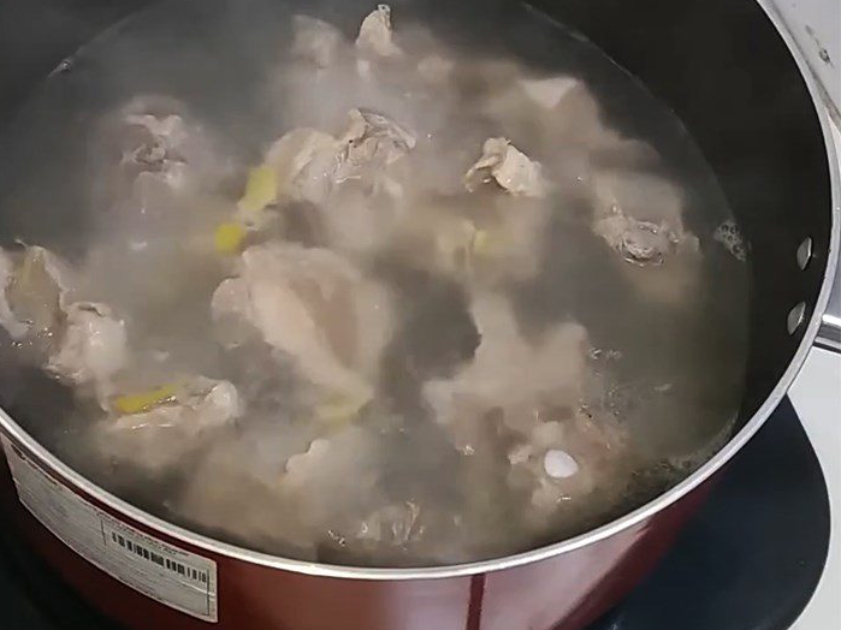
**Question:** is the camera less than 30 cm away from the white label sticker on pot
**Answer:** No.

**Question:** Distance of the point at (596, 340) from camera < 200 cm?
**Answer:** Yes.

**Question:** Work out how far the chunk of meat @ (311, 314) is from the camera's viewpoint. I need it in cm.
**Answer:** The depth is 66.6 cm.

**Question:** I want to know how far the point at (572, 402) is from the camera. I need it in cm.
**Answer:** Estimated at 65.6 cm.

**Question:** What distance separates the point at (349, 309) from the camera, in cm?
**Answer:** 67.2 cm.

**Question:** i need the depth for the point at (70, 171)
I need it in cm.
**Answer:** Depth: 71.2 cm.

